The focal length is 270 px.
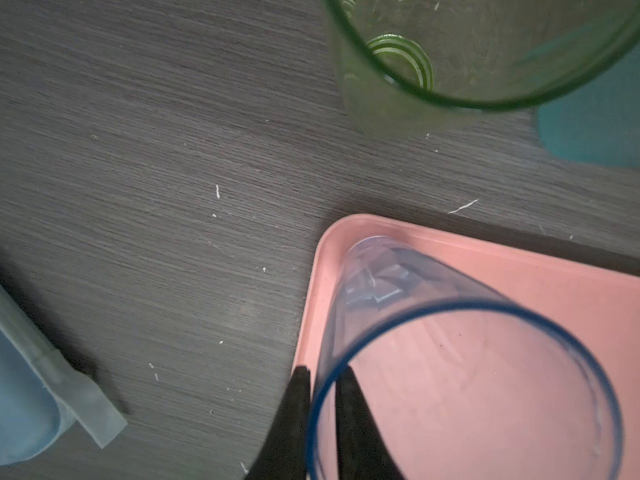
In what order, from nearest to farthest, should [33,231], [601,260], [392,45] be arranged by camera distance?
[392,45]
[601,260]
[33,231]

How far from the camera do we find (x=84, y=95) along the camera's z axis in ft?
0.654

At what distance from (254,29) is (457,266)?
0.724 feet

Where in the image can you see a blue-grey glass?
(368, 278)

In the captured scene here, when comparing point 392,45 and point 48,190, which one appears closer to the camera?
point 392,45

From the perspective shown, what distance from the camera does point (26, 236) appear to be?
22.4 cm

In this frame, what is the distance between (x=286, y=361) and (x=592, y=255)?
0.252 meters

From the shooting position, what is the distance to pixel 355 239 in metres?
0.205

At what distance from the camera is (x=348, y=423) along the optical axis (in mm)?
69

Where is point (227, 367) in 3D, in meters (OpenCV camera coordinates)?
(-0.081, 0.103, 0.239)

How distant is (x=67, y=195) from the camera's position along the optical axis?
0.707 feet

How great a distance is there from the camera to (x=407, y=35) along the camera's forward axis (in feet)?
0.589

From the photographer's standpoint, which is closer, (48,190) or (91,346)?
(48,190)

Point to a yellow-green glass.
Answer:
(488, 54)

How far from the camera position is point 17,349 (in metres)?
0.213

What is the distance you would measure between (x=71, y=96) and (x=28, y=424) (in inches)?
9.38

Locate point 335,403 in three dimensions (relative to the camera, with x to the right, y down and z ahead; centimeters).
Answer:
(0.5, 4.4, 7.9)

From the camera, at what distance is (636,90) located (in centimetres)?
11.5

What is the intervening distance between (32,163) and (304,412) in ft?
0.927
